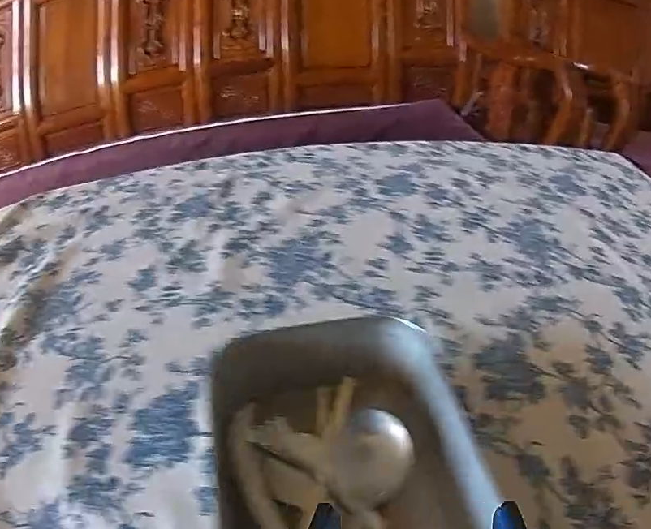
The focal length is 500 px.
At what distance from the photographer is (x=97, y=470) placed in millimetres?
270

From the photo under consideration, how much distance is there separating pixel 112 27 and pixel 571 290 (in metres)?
1.286

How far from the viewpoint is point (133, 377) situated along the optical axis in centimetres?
33.7

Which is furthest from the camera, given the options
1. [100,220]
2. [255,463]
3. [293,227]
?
[100,220]

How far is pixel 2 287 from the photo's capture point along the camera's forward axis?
1.520 feet

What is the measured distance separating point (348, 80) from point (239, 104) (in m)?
0.286

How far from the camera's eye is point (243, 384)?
0.943 feet

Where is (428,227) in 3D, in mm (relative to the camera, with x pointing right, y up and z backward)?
(101, 39, -496)

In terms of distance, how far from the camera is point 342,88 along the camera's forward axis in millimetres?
1279

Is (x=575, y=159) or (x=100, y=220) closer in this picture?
(x=100, y=220)

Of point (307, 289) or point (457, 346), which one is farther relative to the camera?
point (307, 289)

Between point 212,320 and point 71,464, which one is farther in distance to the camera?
point 212,320

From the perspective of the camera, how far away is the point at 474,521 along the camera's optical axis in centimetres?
22.6

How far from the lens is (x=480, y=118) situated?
1153 mm

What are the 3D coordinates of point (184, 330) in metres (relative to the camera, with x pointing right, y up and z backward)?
(-0.110, -0.046, -0.375)

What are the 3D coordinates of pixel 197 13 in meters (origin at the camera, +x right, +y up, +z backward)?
(-0.354, 0.674, -1.172)

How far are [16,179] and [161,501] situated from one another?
1.182 m

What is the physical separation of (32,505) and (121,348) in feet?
0.466

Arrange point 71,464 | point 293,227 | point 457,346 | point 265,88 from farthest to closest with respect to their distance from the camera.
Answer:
point 265,88 > point 293,227 > point 457,346 > point 71,464

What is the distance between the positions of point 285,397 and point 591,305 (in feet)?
0.893

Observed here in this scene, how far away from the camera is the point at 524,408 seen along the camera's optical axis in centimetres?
29.4

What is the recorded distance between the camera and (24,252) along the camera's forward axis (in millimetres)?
519

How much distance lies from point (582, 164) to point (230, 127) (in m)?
0.806
